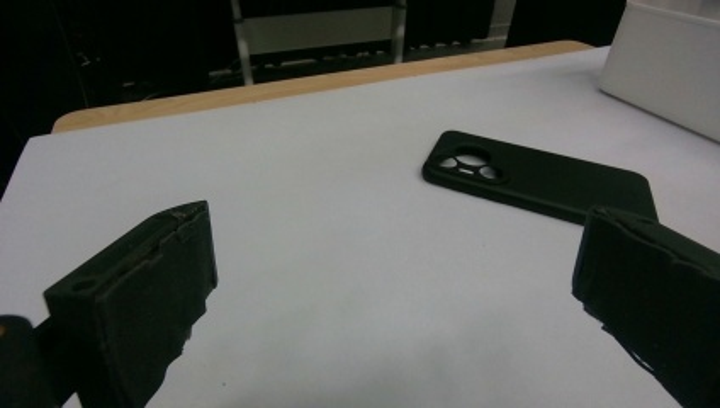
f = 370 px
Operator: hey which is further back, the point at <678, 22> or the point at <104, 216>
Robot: The point at <678, 22>
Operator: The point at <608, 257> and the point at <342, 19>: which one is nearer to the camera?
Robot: The point at <608, 257>
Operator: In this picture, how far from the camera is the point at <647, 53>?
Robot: About 374mm
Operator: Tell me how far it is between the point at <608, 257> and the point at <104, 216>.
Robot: About 285mm
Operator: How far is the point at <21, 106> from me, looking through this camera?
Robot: About 1118mm
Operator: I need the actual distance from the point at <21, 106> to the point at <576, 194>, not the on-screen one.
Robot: About 1493mm
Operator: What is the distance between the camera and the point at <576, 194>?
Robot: About 267mm
